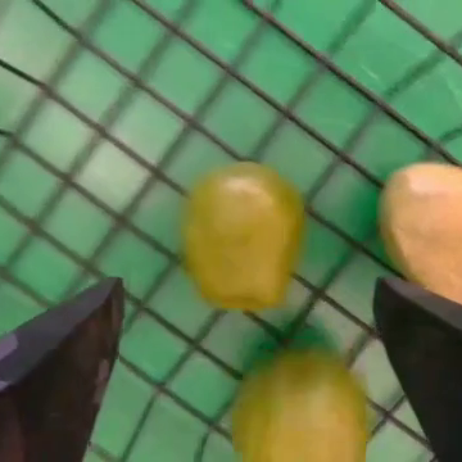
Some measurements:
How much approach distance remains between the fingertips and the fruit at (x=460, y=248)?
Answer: 28 mm
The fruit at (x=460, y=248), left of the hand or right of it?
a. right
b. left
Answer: a.
